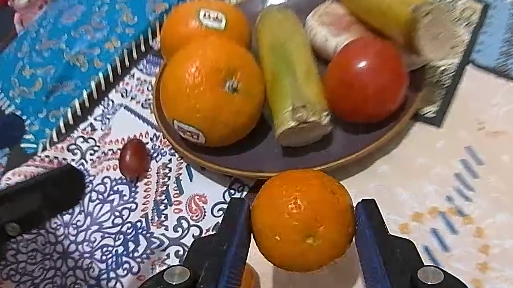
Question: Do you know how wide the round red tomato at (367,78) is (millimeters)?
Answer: The round red tomato at (367,78): about 46 mm.

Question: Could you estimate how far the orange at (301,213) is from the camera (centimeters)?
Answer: The camera is 11.1 cm from the orange at (301,213).

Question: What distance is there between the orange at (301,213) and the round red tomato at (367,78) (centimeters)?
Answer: Approximately 9.4 cm.

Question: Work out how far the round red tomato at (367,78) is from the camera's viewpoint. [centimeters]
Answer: Its depth is about 18.0 cm.

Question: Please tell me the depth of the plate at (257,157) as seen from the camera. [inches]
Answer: Somewhere near 7.9 in.

